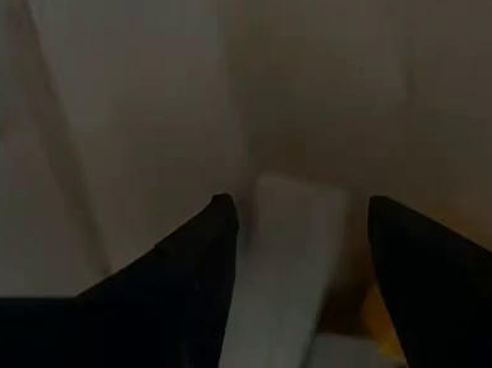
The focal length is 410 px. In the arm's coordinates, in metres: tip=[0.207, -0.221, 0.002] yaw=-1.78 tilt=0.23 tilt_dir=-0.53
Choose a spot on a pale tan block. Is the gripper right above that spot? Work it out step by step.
Pale tan block: at (290, 245)
Going straight down, the gripper lands at: (300, 206)
Error right in the image ≈ -0.003 m
Error up in the image ≈ -0.012 m
Image right, in the arm's axes = (cos(yaw), sin(yaw)) = (cos(-1.78), sin(-1.78)) = (-0.208, -0.978)
Image up, in the arm's axes = (-sin(yaw), cos(yaw)) = (0.978, -0.208)
Move = error right * image right + error up * image up = -0.003 * (-0.208, -0.978) + (-0.012) * (0.978, -0.208) = (-0.011, 0.005) m
Target = tip + move = (0.207, -0.221) + (-0.011, 0.005) = (0.196, -0.216) m
Length of the move = sqrt((-0.011)^2 + 0.005^2) = 0.012 m
Lined up (within 0.02 m)? 0.012 < 0.02, so yes
